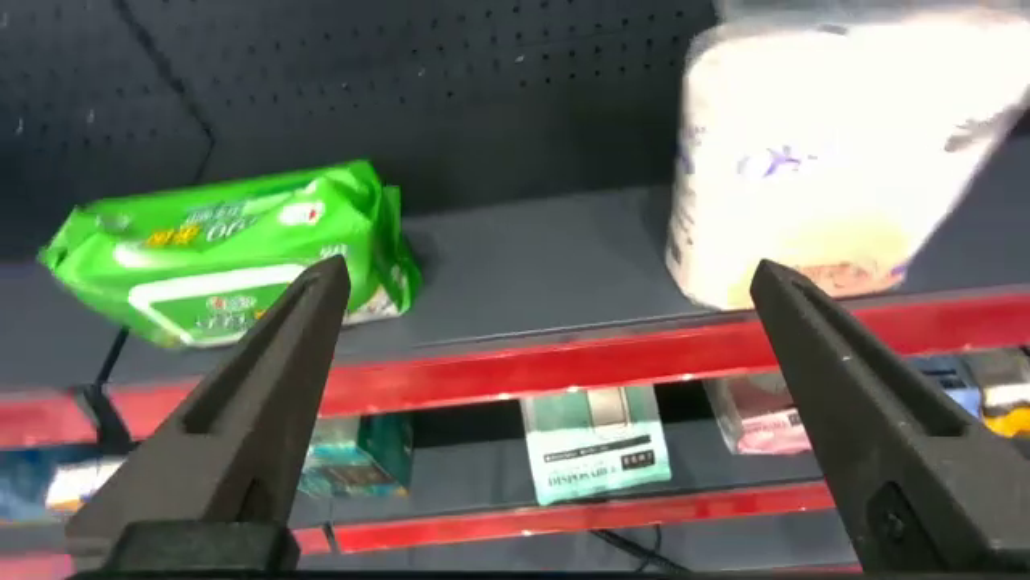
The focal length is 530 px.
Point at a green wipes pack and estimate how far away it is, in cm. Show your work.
Pixel: (234, 256)
Edge pixels: (64, 287), (402, 236)
Size in the image = √((402 − 64)² + (287 − 236)²) = 342 px
Physical size ≈ 19.8 cm
Distance = focal length × physical size / size in the image = 530 × 19.8 / 342 = 30.7 cm
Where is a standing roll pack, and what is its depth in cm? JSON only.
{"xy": [821, 161], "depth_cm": 25.9}
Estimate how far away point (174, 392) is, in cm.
37.0
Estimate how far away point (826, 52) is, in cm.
22.5
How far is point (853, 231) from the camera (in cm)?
29.5
